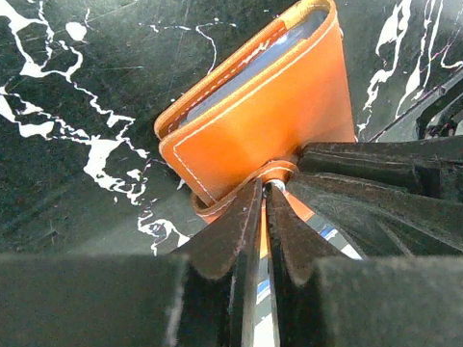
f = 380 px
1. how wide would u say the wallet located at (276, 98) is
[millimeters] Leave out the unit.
72
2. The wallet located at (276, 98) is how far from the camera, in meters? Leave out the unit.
0.128
